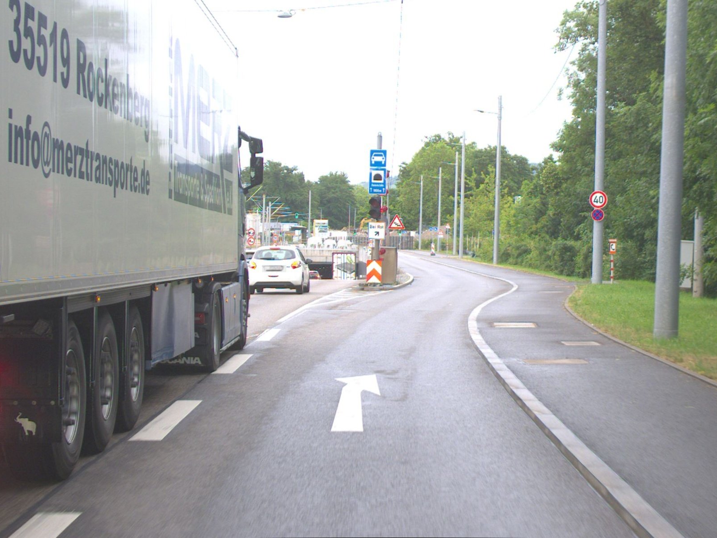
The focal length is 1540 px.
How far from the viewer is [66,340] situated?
30.3ft

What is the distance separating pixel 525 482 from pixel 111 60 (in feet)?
12.5

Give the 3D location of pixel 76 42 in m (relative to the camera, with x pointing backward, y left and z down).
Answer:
(-8.94, 1.64, -1.30)

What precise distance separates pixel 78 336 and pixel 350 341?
44.7 feet

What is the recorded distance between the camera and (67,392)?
30.6ft

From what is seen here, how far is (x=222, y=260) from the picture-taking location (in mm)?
16652

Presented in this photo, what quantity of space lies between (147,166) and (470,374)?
7.07 meters

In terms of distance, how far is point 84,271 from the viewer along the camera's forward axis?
30.4ft

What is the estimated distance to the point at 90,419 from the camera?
32.6ft

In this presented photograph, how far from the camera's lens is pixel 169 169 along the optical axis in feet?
41.6

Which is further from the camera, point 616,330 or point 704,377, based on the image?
point 616,330

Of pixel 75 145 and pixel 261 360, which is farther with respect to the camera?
pixel 261 360

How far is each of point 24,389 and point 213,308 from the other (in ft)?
27.5

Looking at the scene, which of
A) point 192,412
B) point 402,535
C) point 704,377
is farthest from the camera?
point 704,377

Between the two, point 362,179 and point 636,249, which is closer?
point 362,179

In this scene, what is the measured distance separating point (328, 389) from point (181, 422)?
9.87 feet

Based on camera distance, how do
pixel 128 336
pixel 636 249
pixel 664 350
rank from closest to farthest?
pixel 128 336 → pixel 664 350 → pixel 636 249

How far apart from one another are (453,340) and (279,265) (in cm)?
2197

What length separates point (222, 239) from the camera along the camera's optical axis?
1662 centimetres

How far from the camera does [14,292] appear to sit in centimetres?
754

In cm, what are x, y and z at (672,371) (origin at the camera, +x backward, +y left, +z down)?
(-1733, -356, 115)

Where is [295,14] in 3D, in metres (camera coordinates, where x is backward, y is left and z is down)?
(-52.06, 2.13, -8.56)

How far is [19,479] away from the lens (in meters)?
8.60
